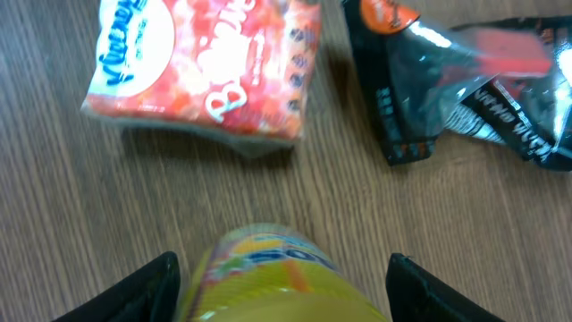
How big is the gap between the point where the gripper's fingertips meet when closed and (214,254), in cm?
3.0

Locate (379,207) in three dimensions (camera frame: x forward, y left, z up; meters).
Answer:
(0.133, -0.044, -0.022)

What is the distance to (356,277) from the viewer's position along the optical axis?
13.1 centimetres

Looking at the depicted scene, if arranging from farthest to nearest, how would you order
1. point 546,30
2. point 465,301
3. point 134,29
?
point 546,30 > point 134,29 > point 465,301

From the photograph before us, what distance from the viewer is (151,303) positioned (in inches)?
2.98

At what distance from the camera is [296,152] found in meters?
0.128

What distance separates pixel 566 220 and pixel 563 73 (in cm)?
7.7

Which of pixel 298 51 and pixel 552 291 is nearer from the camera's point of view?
pixel 298 51

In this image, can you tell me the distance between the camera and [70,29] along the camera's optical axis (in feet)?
0.375

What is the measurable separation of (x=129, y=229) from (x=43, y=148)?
45mm

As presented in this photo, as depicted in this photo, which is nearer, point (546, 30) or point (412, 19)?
point (412, 19)

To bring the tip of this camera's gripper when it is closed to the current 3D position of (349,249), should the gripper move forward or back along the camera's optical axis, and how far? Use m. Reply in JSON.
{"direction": "forward", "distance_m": 0.036}

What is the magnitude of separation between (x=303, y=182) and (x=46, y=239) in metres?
0.104

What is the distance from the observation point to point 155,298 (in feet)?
0.254

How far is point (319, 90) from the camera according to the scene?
130 mm

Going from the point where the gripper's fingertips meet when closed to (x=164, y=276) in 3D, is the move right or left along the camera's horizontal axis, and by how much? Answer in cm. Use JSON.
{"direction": "left", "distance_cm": 3.4}

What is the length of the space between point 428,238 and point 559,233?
75 mm

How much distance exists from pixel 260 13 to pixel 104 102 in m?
0.057

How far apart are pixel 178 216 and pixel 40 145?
60mm

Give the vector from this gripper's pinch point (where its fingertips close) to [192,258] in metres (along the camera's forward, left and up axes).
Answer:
(0.025, 0.037, -0.006)

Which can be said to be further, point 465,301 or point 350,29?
point 350,29

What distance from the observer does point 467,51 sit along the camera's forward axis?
0.098 metres

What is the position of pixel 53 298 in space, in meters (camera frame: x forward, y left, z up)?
(0.112, 0.090, -0.054)

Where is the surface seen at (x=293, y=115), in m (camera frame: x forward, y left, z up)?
(0.096, -0.003, 0.015)

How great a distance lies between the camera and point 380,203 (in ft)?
0.437

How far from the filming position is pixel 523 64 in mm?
101

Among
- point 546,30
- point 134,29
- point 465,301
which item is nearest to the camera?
point 465,301
